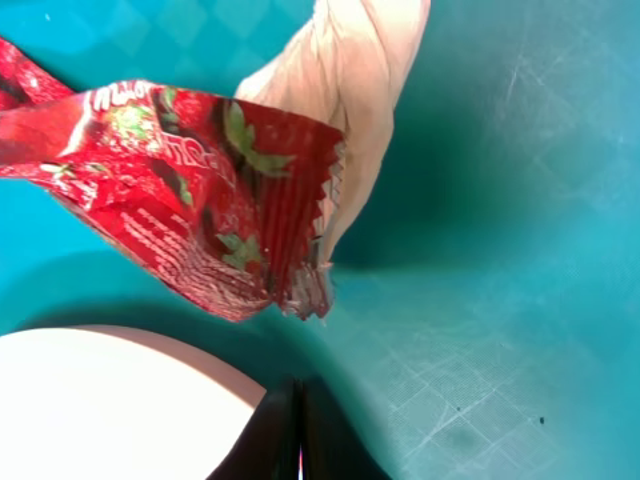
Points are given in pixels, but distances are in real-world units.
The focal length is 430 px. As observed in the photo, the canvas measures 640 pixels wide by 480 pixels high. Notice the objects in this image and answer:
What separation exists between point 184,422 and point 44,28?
0.130 metres

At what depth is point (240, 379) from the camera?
13.4cm

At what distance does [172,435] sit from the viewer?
0.139 meters

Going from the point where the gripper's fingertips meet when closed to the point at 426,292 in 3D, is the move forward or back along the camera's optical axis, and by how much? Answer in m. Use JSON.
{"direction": "forward", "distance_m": 0.028}

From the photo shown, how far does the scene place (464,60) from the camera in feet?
0.351

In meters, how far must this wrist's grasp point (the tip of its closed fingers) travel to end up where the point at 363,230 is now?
0.049

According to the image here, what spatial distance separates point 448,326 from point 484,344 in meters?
0.011

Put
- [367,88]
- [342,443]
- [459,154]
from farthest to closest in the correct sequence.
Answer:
[459,154]
[367,88]
[342,443]

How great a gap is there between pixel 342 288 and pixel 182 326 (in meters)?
0.057

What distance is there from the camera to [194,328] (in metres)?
0.143

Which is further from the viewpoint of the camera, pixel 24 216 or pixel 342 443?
pixel 24 216

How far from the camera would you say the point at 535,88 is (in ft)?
0.345

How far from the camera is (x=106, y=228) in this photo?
0.378 ft

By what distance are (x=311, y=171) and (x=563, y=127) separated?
2.75 inches

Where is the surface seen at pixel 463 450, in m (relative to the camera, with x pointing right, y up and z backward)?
(0.043, -0.063, -0.132)

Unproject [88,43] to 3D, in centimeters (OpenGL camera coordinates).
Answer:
(-7.0, 6.0, -12.6)

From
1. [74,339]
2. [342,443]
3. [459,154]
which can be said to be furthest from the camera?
[74,339]

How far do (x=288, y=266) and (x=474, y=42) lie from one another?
0.072m

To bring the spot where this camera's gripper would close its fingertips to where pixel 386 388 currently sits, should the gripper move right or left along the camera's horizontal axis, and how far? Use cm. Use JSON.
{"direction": "right", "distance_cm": 2.5}

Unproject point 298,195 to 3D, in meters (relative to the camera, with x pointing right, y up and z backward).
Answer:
(-0.004, 0.008, -0.074)

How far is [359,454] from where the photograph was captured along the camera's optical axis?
6.1cm

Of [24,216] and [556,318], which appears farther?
[24,216]

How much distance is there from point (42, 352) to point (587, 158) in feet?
0.555

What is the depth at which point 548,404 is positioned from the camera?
0.403ft

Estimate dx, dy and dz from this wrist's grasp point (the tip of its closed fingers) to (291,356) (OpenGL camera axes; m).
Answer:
(-0.004, -0.003, -0.043)

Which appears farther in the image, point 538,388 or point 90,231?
point 90,231

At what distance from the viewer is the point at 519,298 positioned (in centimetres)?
11.7
